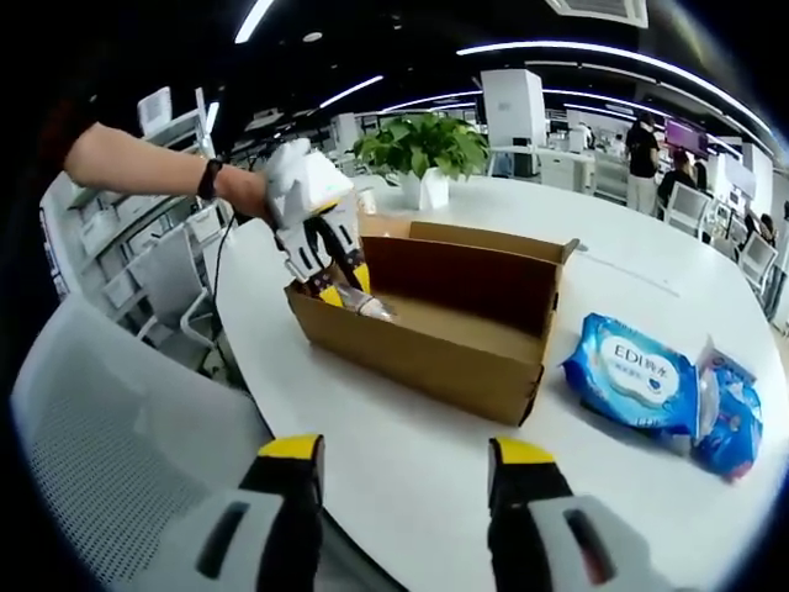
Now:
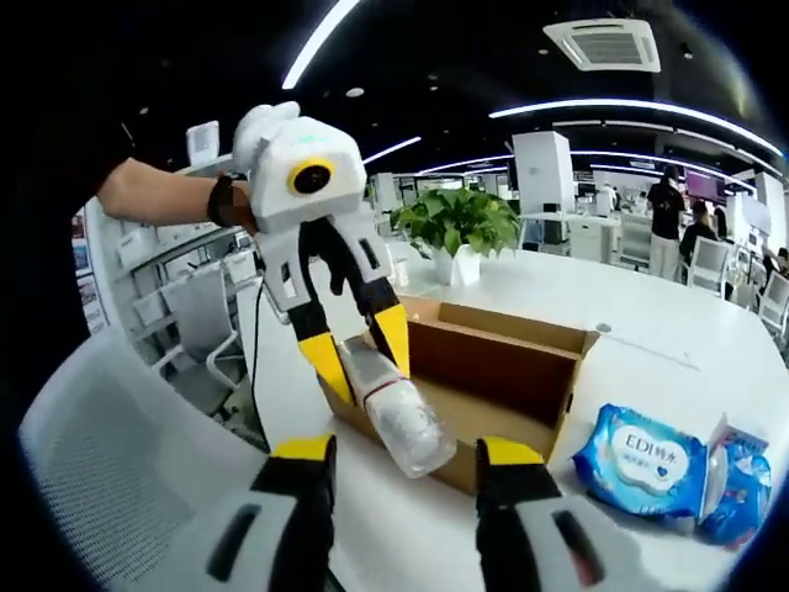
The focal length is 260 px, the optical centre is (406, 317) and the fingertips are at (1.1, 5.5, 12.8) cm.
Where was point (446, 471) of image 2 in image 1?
[432, 386]
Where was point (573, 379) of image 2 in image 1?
[556, 283]
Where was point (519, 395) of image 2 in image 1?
[501, 305]
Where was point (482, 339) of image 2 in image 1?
[457, 248]
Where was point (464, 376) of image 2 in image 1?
[441, 289]
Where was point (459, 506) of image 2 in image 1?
[447, 420]
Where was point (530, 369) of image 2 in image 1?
[510, 276]
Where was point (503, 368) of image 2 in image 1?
[482, 276]
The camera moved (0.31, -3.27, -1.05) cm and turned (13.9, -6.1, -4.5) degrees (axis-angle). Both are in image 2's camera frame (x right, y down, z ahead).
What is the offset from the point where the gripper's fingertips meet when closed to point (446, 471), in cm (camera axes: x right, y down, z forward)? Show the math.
In image 1: (432, 386)
Lens distortion: too large to triangulate
Estimated depth ≈ 22.2 cm
Right of the camera ≈ 4.0 cm
Down from the camera ≈ 15.2 cm
From the fingertips = (right, down, depth) - fingertips = (4.0, 15.2, 22.2) - (1.1, 5.5, 12.8) = (2.9, 9.7, 9.4) cm
Between the fingers? no
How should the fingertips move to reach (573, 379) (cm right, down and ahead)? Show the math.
In image 1: (556, 283)
Lens distortion: too large to triangulate
Estimated depth ≈ 21.4 cm
Right of the camera ≈ 16.6 cm
Down from the camera ≈ 6.1 cm
From the fingertips = (right, down, depth) - fingertips = (16.6, 6.1, 21.4) - (1.1, 5.5, 12.8) = (15.5, 0.6, 8.6) cm
Between the fingers? no
